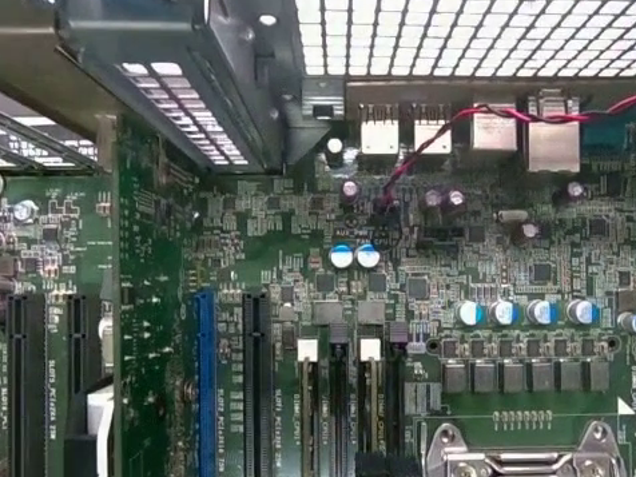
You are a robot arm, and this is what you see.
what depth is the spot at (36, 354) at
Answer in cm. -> 19.0 centimeters
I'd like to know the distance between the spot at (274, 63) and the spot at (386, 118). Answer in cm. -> 4.7 centimeters
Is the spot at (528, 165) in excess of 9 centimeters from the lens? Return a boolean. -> True
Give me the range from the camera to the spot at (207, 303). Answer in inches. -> 7.3 inches
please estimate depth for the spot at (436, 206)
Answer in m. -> 0.188 meters
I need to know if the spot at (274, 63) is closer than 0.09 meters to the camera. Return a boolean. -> False
